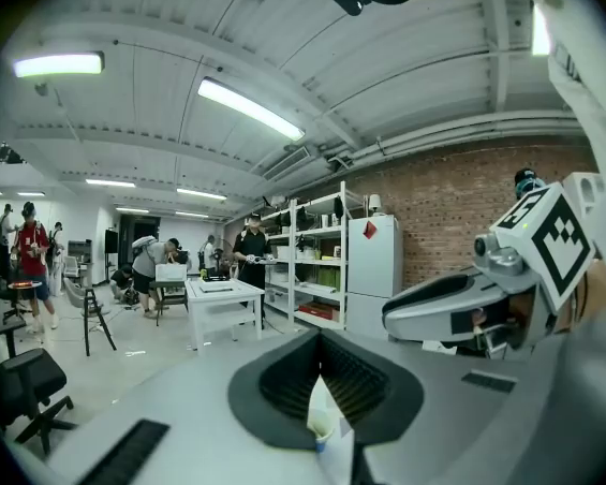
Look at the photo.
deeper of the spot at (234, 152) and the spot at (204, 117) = The spot at (234, 152).
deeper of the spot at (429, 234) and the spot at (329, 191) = The spot at (329, 191).
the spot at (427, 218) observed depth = 1.65 meters.
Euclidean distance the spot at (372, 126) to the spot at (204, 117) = 2.31 meters.
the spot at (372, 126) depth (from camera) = 1.86 meters.
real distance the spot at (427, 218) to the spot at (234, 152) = 3.22 meters.
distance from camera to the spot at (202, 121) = 1.80 meters.
